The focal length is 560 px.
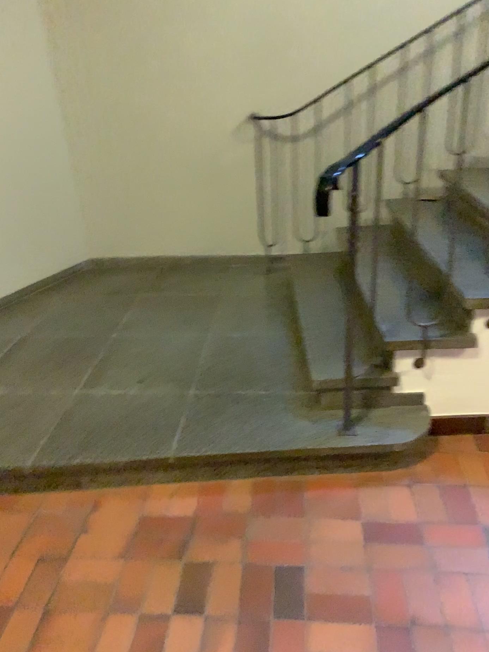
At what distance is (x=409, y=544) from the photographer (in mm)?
1927

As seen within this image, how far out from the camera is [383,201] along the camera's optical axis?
3723 millimetres

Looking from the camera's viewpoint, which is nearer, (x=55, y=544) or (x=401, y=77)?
(x=55, y=544)

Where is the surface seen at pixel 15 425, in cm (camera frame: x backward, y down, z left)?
(-244, 43, 99)

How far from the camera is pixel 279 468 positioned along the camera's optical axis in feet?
7.44

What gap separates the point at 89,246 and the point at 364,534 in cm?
300

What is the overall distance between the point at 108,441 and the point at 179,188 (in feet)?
7.15

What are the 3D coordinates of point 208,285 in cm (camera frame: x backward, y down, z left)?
(-373, -27, 24)

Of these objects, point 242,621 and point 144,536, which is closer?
point 242,621

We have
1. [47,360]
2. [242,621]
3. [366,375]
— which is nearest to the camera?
[242,621]

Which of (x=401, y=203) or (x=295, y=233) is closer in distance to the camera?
(x=401, y=203)

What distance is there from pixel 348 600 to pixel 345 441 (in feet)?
2.02

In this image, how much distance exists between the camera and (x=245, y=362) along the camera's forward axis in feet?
9.19

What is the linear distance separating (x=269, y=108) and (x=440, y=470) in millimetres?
2514

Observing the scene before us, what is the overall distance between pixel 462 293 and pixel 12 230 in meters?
2.75

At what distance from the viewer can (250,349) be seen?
2920 mm

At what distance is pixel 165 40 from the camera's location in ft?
11.6

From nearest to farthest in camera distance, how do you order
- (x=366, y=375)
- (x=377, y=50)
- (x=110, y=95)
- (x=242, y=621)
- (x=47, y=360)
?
(x=242, y=621) < (x=366, y=375) < (x=47, y=360) < (x=377, y=50) < (x=110, y=95)

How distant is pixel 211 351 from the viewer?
115 inches

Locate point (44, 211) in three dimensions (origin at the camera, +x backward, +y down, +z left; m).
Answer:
(-3.81, -0.78, 1.36)

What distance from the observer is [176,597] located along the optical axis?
1789 millimetres

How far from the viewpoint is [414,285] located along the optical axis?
2.67 meters

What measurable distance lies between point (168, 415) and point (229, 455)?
36 cm
